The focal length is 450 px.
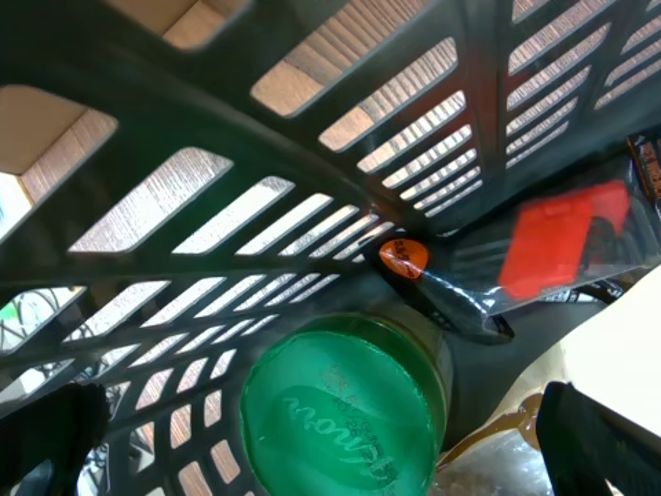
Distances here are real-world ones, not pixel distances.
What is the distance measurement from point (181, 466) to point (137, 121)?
0.191 meters

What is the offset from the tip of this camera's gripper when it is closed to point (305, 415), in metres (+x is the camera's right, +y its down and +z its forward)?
(-0.004, 0.019, 0.047)

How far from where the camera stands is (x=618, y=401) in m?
0.169

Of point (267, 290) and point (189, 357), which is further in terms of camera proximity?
point (189, 357)

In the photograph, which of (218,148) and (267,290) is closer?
(218,148)

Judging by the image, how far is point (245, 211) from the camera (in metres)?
0.087

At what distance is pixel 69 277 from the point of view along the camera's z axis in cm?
7.1

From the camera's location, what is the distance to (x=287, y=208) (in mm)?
97

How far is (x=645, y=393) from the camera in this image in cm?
16.5

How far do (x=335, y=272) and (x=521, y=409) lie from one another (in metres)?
0.096

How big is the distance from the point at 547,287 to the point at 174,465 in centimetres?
17.2

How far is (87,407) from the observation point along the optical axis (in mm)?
92

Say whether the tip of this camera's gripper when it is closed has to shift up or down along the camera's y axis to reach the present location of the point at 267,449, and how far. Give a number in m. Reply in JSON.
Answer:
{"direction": "down", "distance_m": 0.032}

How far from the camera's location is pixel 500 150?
149 millimetres

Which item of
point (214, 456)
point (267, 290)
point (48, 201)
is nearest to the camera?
point (48, 201)

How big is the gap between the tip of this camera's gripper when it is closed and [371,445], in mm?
50

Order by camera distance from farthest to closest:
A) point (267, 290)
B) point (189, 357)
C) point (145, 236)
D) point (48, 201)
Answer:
point (189, 357) > point (267, 290) > point (145, 236) > point (48, 201)

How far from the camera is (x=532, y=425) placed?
185mm

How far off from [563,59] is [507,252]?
0.083 metres

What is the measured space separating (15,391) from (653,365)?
0.203 meters

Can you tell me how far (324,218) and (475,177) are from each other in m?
0.074

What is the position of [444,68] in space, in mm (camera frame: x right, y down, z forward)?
(19, -31, 77)

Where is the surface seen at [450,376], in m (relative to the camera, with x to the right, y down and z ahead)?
(0.052, 0.055, 0.193)

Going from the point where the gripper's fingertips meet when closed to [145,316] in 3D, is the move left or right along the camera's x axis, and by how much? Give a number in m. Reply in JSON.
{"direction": "left", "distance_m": 0.043}

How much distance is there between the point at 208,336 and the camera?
17.2 centimetres

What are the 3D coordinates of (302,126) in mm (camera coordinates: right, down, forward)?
(-4, -19, 68)

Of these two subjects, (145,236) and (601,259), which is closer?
(145,236)
